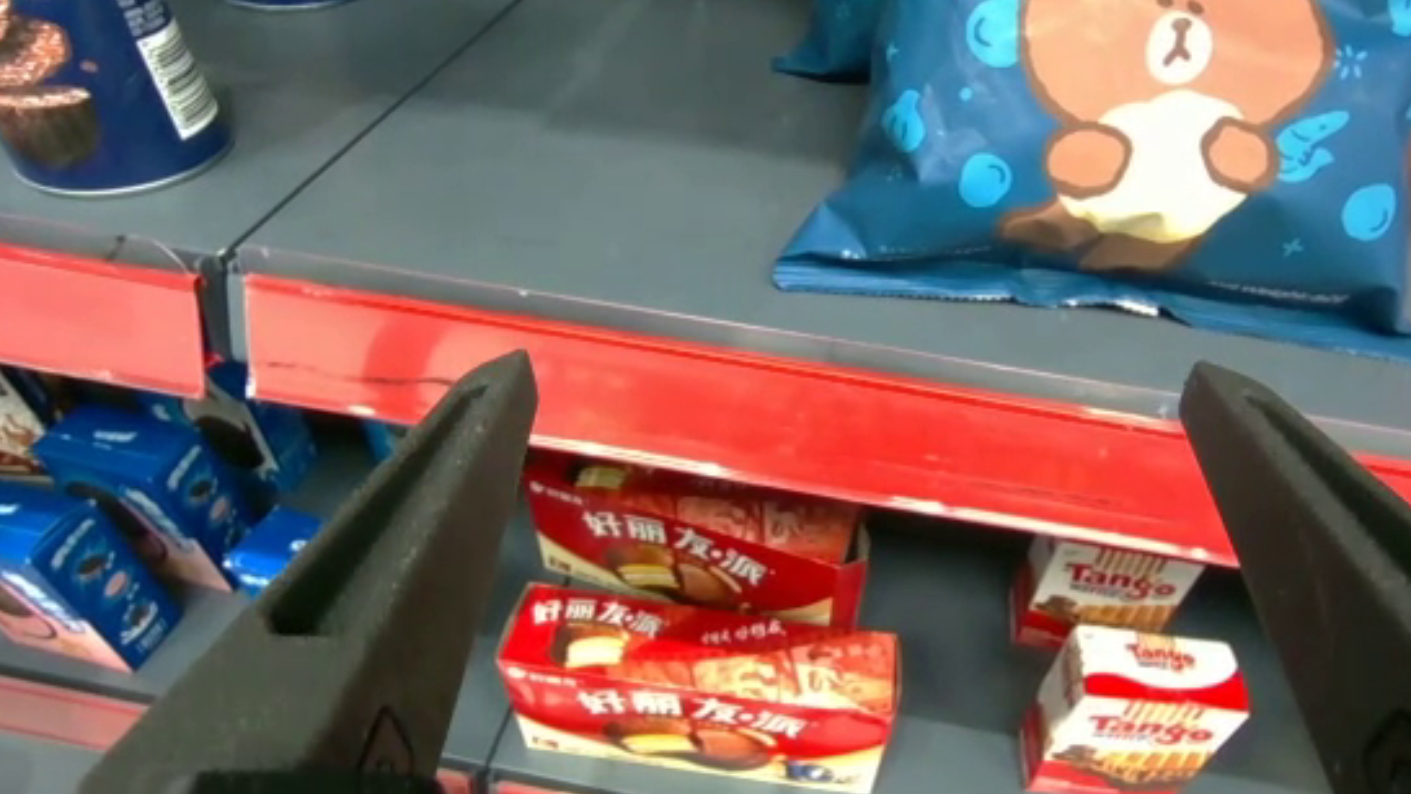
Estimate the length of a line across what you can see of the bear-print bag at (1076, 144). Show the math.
Real size ≈ 16.5 cm
Edges: (862, 140), (1404, 152)
Apparent size = √((1404 - 862)² + (152 - 140)²) = 542 px
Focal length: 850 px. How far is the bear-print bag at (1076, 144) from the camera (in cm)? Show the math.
Depth = focal length × real size / apparent size = 850 × 16.5 / 542 = 25.9 cm
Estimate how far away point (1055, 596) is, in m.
0.62
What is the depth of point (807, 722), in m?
0.52
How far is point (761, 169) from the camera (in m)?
0.33
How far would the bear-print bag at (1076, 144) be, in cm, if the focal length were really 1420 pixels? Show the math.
Depth = focal length × real size / apparent size = 1420 × 16.5 / 542 = 43.2 cm
